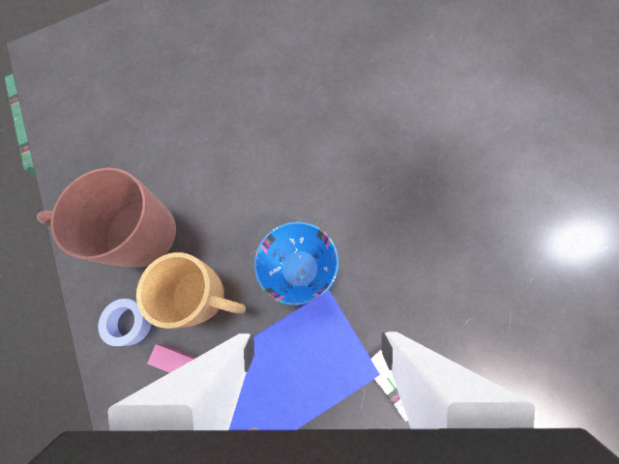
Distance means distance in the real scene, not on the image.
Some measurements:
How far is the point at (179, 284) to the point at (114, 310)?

~7.3 cm.

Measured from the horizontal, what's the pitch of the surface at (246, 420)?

~0°.

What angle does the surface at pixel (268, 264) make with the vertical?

~33°.

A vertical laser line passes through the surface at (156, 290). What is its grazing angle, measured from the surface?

~4°.

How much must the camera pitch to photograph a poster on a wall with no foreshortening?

~72°.

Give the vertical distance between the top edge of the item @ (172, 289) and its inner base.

~5.5 cm.

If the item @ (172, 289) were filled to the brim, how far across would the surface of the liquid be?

~6.3 cm.

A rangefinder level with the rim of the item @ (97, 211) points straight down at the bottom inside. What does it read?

~7.2 cm.

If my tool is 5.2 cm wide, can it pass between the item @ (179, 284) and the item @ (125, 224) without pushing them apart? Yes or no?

No.

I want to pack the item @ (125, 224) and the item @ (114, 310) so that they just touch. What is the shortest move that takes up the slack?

~3.6 cm.

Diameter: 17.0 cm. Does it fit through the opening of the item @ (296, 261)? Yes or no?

No.

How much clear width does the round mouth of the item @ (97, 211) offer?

~9.3 cm.

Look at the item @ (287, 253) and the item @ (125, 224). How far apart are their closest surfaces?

~11.2 cm.

